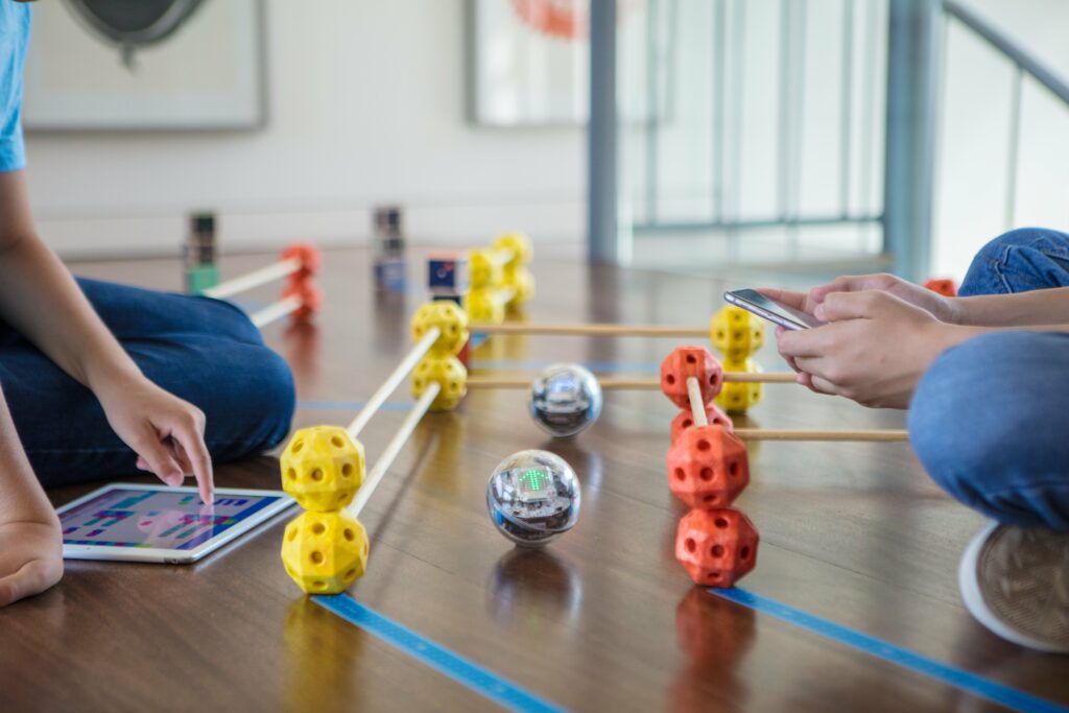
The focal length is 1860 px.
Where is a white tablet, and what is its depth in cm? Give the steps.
Position in the image: (162, 522)
Endpoints: (63, 530), (292, 502)
Apparent size = √((292 − 63)² + (530 − 502)²) = 231 px
Real size ≈ 19.2 cm
Depth = focal length × real size ÷ apparent size = 1860 × 19.2 ÷ 231 = 154.6 cm
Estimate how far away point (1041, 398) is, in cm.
121.9
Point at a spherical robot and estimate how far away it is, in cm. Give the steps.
Position in the image: (532, 497)
Endpoints: (518, 544), (547, 451)
Apparent size = √((547 − 518)² + (544 − 451)²) = 97 px
Real size ≈ 7.8 cm
Depth = focal length × real size ÷ apparent size = 1860 × 7.8 ÷ 97 = 149.6 cm
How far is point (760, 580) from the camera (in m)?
1.436
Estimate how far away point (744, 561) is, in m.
1.416
